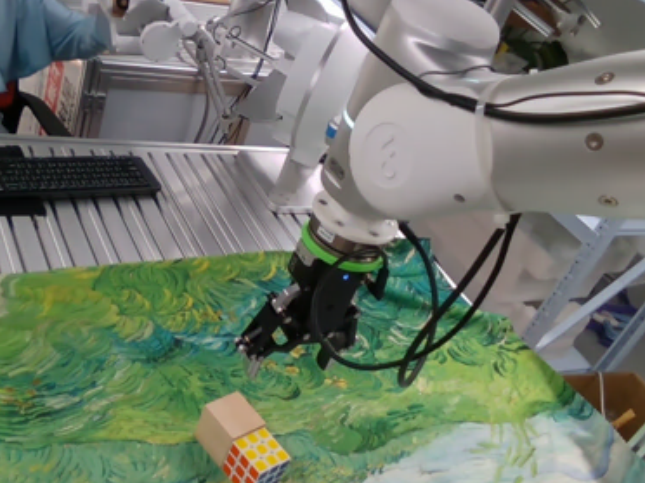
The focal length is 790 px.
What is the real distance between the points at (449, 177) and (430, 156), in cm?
1.9
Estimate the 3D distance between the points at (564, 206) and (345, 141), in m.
0.28
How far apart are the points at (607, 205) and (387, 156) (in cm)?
15.0
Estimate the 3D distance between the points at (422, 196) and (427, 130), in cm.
4.6
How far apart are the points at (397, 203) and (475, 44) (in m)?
0.16
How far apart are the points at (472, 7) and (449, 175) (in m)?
0.18
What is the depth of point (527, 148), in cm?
47.4
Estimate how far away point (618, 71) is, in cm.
44.2
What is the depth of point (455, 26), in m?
0.63
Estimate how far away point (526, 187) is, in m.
0.49
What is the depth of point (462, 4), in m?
0.63
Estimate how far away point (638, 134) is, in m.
0.42
